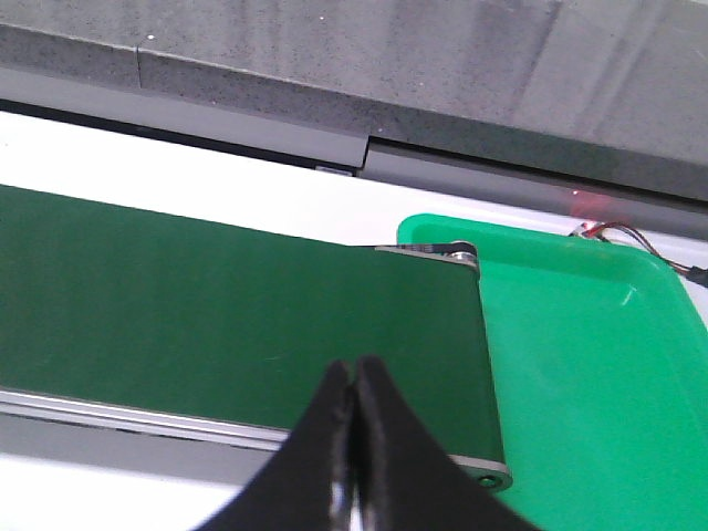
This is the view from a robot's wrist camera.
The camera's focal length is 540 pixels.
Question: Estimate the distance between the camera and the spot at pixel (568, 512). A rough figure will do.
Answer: 0.35 m.

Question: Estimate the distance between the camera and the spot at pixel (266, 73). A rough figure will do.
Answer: 0.50 m.

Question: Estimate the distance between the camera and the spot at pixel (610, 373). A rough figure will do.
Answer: 0.44 m.

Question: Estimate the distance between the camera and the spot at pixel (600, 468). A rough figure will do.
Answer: 0.37 m.

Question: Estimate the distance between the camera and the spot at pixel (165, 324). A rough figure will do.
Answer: 0.32 m.

